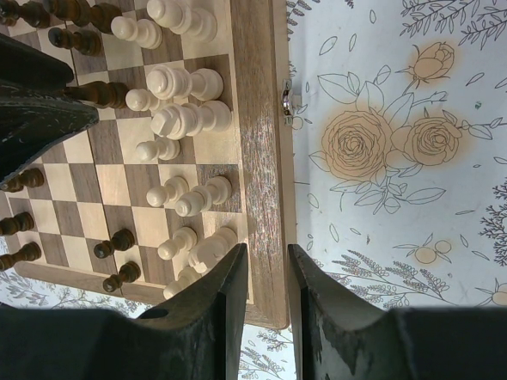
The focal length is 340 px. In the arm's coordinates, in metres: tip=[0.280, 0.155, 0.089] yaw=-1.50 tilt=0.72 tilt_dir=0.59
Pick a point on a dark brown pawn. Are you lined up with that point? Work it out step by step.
Dark brown pawn: at (85, 40)
Where the gripper would land if lowered straight down: (315, 211)
Gap right in the picture: about -0.136 m
Gap up in the picture: about 0.107 m
Picture right, in the arm's axes = (cos(yaw), sin(yaw)) = (cos(-1.50), sin(-1.50)) = (0.071, -0.997)
Picture up, in the arm's axes = (-sin(yaw), cos(yaw)) = (0.997, 0.071)
Move = gap right * picture right + gap up * picture up = -0.136 * (0.071, -0.997) + 0.107 * (0.997, 0.071) = (0.097, 0.143) m
Goal = tip + move = (0.280, 0.155) + (0.097, 0.143) = (0.377, 0.298) m
Length of the move = sqrt(0.097^2 + 0.143^2) = 0.173 m
Lined up (within 0.02 m)? 0.173 >= 0.02, so no
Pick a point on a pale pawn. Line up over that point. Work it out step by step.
Pale pawn: at (143, 32)
Where the gripper would land if lowered straight down: (315, 211)
Gap right in the picture: about -0.087 m
Gap up in the picture: about 0.105 m
Picture right, in the arm's axes = (cos(yaw), sin(yaw)) = (cos(-1.50), sin(-1.50)) = (0.071, -0.997)
Picture up, in the arm's axes = (-sin(yaw), cos(yaw)) = (0.997, 0.071)
Move = gap right * picture right + gap up * picture up = -0.087 * (0.071, -0.997) + 0.105 * (0.997, 0.071) = (0.099, 0.094) m
Goal = tip + move = (0.280, 0.155) + (0.099, 0.094) = (0.379, 0.249) m
Length of the move = sqrt(0.099^2 + 0.094^2) = 0.137 m
Already lined up (within 0.02 m)? 0.137 >= 0.02, so no
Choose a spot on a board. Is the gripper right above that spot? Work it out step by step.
Board: at (90, 198)
Where the gripper would land if lowered straight down: (315, 211)
Gap right in the picture: about -0.170 m
Gap up in the picture: about 0.001 m
Picture right, in the arm's axes = (cos(yaw), sin(yaw)) = (cos(-1.50), sin(-1.50)) = (0.071, -0.997)
Picture up, in the arm's axes = (-sin(yaw), cos(yaw)) = (0.997, 0.071)
Move = gap right * picture right + gap up * picture up = -0.170 * (0.071, -0.997) + 0.001 * (0.997, 0.071) = (-0.011, 0.170) m
Goal = tip + move = (0.280, 0.155) + (-0.011, 0.170) = (0.269, 0.325) m
Length of the move = sqrt((-0.011)^2 + 0.170^2) = 0.170 m
Lined up (within 0.02 m)? 0.170 >= 0.02, so no
